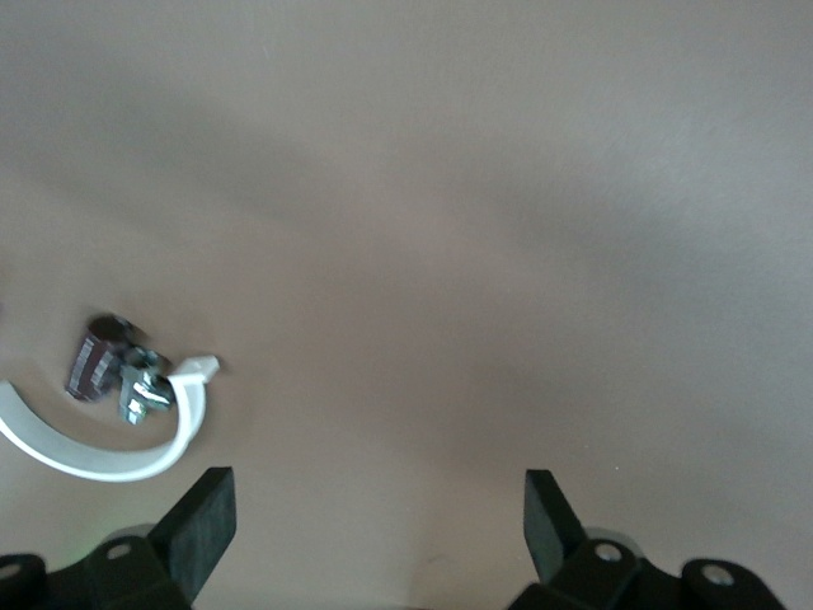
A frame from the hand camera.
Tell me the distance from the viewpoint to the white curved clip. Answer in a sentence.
The range from the camera to the white curved clip is 38.4 centimeters.
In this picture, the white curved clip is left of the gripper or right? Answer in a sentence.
The white curved clip is positioned to the gripper's left.
